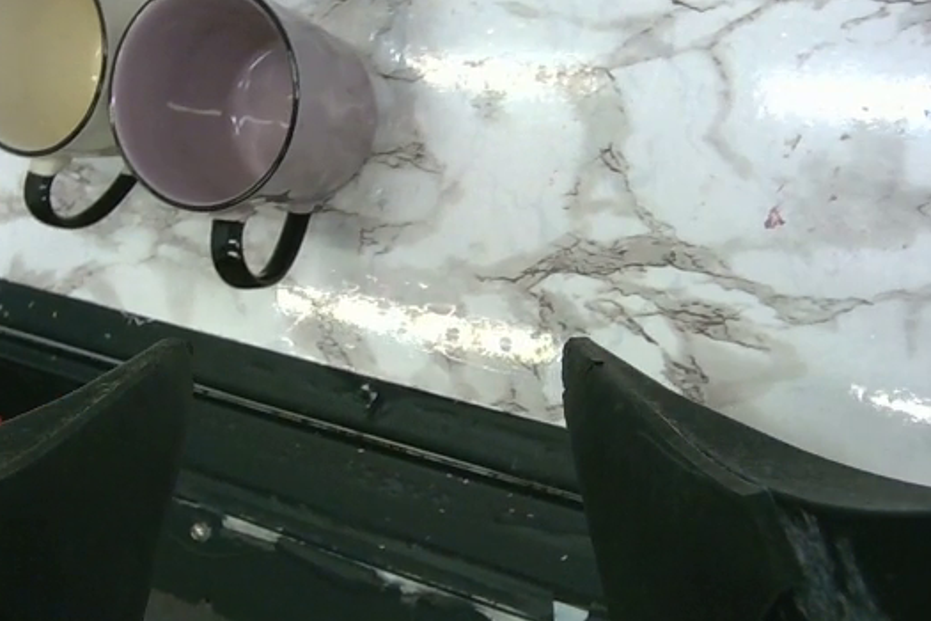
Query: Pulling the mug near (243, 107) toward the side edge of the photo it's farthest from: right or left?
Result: right
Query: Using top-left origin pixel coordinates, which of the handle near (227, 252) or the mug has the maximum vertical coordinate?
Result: the handle
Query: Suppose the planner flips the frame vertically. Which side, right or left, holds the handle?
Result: left
